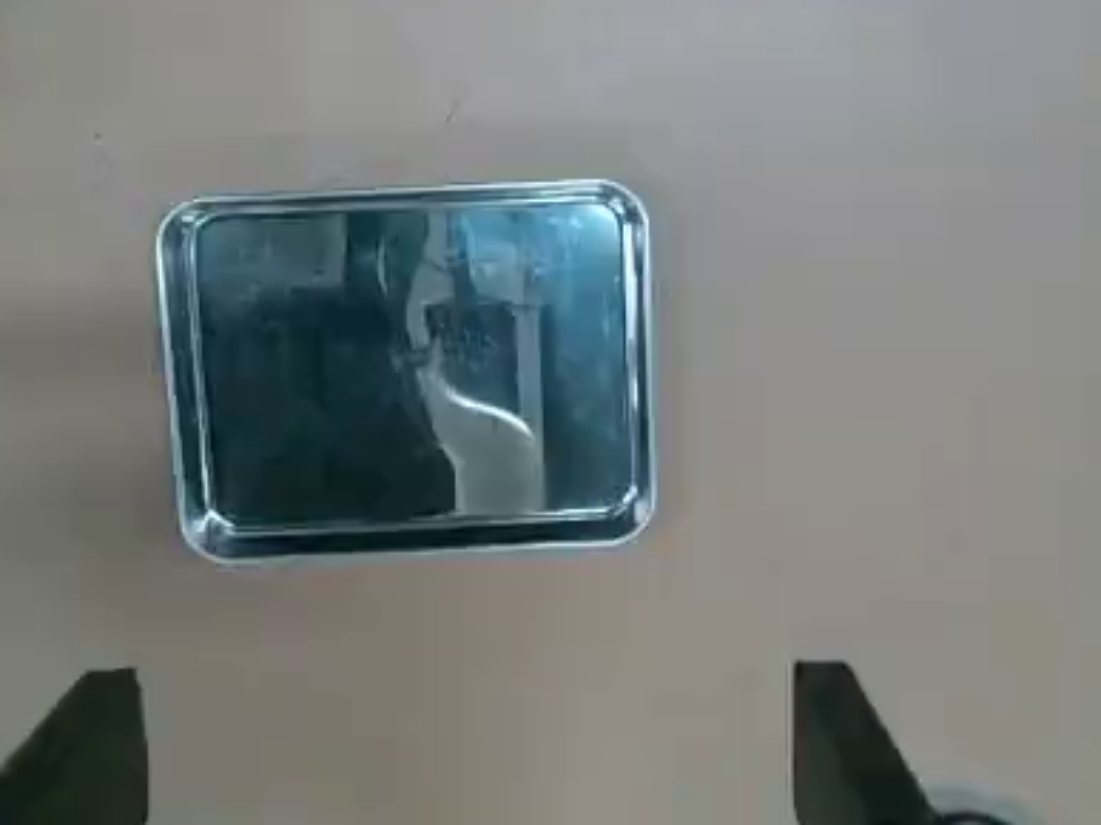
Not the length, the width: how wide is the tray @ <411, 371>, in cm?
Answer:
27.1 centimetres
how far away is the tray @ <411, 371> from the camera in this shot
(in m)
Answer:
0.614 metres
